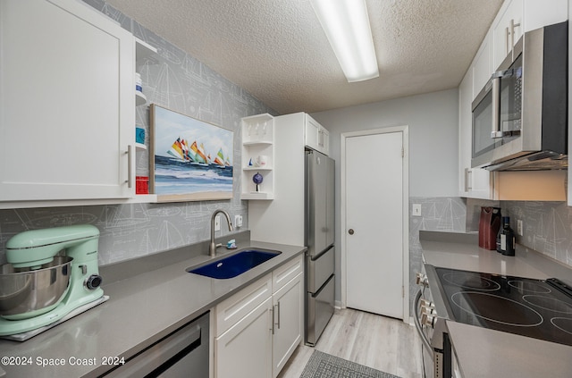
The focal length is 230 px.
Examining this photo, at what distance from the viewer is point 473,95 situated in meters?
1.74

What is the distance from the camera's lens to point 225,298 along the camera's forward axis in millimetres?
1139

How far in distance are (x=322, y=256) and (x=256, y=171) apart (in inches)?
42.6

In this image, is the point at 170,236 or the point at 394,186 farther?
the point at 394,186

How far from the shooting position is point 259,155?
232cm

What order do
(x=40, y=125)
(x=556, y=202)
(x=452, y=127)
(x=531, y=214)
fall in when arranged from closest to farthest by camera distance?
1. (x=40, y=125)
2. (x=556, y=202)
3. (x=531, y=214)
4. (x=452, y=127)

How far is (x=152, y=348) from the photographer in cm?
83

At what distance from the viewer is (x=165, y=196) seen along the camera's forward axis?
1519mm

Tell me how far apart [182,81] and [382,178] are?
211 centimetres

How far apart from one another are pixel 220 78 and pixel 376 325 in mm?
2831

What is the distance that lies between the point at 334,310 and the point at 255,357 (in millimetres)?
1536

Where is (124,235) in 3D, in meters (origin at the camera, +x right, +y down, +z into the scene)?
(-0.92, 0.26, 1.32)

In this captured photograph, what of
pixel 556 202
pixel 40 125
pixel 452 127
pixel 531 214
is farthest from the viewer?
pixel 452 127

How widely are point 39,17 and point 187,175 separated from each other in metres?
1.02

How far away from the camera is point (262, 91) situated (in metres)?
2.35

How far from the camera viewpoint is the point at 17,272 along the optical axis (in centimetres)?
83

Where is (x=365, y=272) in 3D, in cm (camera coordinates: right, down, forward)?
(90, 94, 264)

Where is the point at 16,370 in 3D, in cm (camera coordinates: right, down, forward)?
(-75, 50, 65)

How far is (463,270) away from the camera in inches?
55.9

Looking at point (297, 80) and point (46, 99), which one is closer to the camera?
point (46, 99)

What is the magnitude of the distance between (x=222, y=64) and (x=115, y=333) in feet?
5.96

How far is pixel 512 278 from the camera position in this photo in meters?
1.27

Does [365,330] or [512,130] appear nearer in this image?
[512,130]
